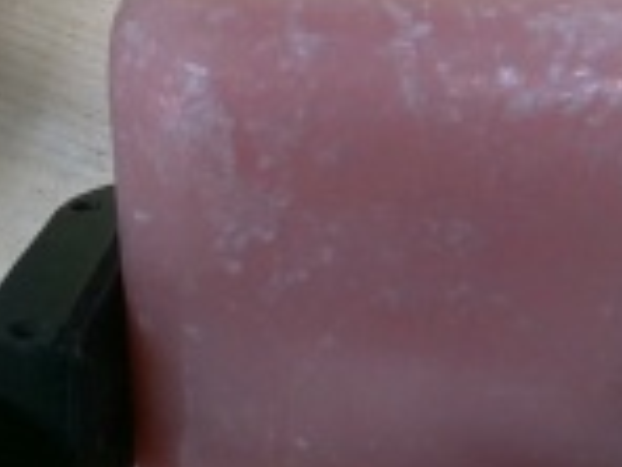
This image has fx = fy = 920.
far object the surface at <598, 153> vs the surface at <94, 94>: surface at <94, 94>
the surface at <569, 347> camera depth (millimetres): 76
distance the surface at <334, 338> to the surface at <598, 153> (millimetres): 26
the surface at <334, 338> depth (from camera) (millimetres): 76
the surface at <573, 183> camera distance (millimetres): 69
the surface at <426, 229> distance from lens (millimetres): 71
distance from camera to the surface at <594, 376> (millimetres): 77
